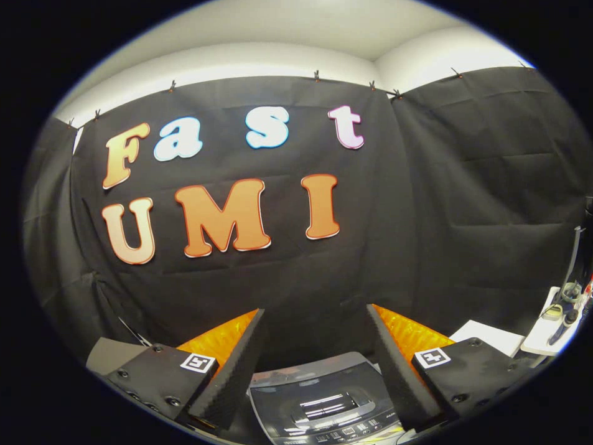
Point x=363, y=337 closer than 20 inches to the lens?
No.
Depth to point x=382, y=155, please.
The depth is 41.9 inches.
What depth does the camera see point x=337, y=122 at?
That's 39.8 inches.
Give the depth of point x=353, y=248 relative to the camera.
39.0 inches from the camera.
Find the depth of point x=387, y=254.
40.0 inches or so.
